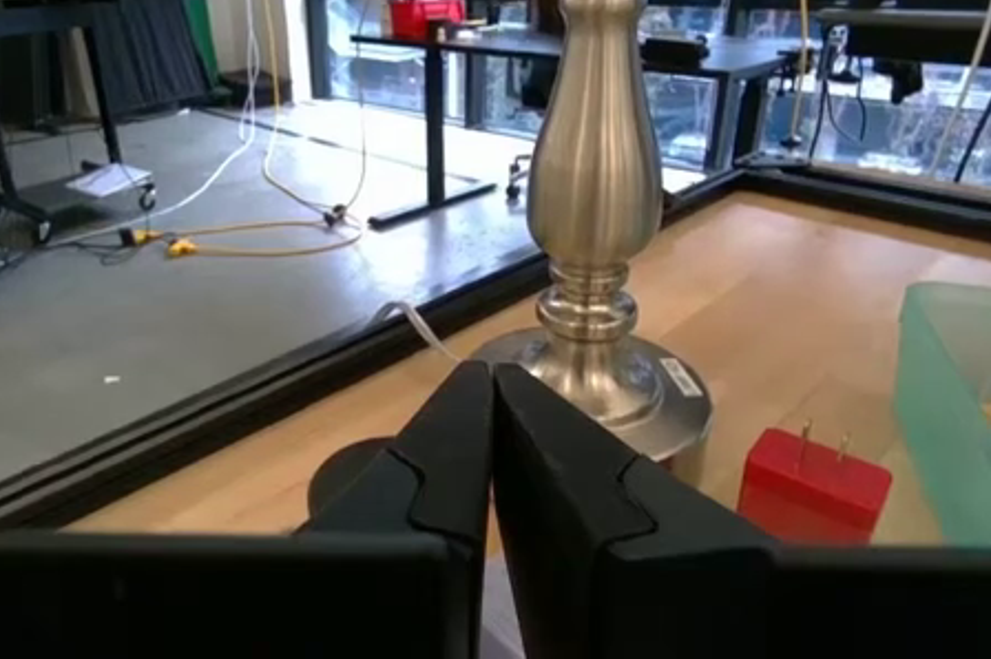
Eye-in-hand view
Input: What is the fingertip distance to the red plug block, in millimeters? No need to be exact.
Output: Distance is 214 mm.
